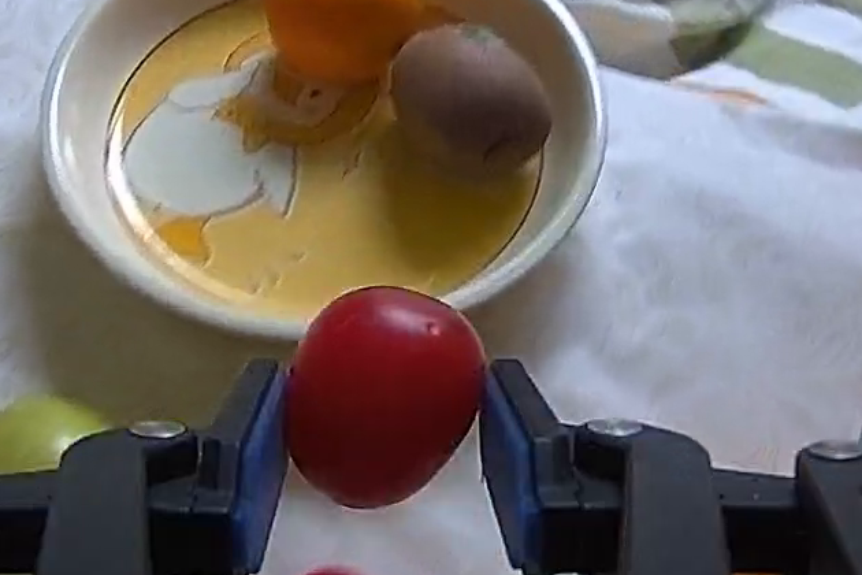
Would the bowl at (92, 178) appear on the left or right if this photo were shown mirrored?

Right.

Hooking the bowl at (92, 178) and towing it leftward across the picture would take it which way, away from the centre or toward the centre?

Away from the centre.

